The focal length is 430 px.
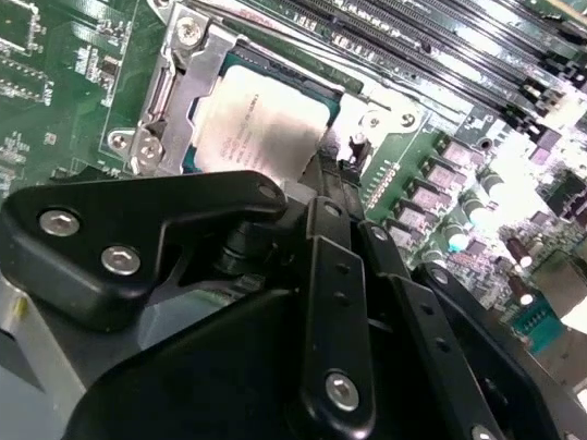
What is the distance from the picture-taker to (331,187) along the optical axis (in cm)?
13.7

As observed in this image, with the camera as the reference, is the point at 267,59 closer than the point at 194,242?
No

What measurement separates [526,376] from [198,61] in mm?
128

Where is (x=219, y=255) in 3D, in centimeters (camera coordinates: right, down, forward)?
(-1.8, 0.9, 10.8)

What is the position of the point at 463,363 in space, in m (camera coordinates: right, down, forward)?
(0.032, 0.027, 0.081)

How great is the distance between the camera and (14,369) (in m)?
0.079

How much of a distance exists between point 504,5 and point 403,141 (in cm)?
5.4

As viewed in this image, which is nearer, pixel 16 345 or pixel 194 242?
pixel 16 345

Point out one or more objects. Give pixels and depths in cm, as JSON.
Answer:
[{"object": "cpu cover", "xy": [182, 80], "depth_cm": 14.6}]

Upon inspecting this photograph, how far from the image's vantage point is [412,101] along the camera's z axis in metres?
0.153

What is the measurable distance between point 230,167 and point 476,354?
103 millimetres

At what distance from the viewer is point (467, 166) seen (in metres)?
0.166

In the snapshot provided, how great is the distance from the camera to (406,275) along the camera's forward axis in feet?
0.359

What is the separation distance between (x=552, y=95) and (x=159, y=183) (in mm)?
127

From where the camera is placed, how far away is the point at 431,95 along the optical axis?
0.497 ft

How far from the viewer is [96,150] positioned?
0.553ft

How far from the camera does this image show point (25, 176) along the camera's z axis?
0.176m

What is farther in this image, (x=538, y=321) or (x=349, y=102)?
(x=538, y=321)
